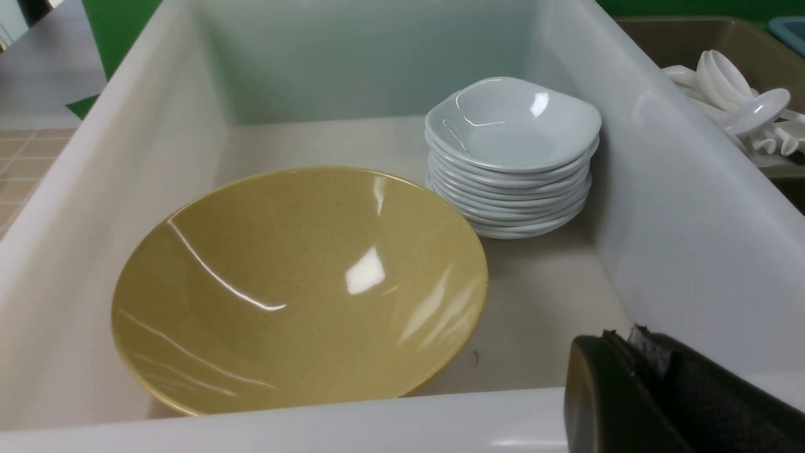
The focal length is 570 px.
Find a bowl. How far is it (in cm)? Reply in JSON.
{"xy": [300, 291], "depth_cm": 41.2}
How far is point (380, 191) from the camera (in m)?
0.424
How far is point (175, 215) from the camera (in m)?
0.381
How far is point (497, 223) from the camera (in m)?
0.447
